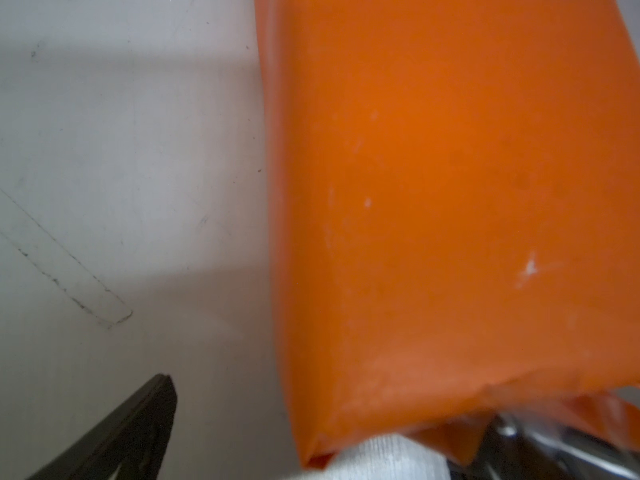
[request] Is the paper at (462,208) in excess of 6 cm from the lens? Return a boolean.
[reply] True
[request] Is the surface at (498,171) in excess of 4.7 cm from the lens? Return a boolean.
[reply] True
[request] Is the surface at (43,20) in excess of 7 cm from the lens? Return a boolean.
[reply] True
